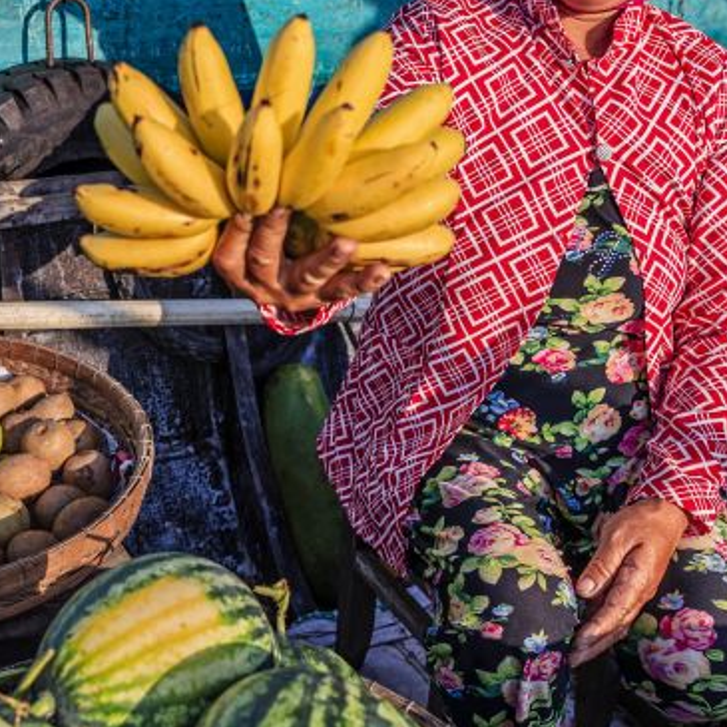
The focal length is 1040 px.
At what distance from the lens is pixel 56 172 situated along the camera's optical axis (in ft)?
11.2

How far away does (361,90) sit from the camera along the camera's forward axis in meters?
1.42

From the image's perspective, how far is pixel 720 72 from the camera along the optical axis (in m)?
2.13

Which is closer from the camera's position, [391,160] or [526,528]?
[391,160]

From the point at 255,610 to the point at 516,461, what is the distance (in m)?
0.89

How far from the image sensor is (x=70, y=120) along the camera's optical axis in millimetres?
3109

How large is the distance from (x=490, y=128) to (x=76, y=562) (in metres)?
1.19

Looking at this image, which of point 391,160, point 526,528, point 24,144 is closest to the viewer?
point 391,160

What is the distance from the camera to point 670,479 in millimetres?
2018

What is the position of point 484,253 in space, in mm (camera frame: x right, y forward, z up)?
(235, 2007, 213)

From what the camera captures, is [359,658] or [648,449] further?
[359,658]

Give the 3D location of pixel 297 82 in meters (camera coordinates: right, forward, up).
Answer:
(-0.09, 1.42, 0.39)

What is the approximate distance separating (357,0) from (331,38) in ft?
0.59

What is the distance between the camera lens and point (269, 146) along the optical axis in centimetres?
129

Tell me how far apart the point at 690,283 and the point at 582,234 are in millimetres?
272

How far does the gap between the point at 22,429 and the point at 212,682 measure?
1.45 metres

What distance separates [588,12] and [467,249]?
1.80 ft

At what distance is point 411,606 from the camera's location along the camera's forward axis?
2.18 meters

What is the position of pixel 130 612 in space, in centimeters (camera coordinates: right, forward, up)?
(-28, 126, -30)

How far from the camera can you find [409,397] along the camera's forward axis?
205 centimetres

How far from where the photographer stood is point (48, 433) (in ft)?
8.10

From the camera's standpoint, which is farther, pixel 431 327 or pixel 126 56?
pixel 126 56

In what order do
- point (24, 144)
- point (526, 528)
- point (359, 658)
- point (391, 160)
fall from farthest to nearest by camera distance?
1. point (24, 144)
2. point (359, 658)
3. point (526, 528)
4. point (391, 160)
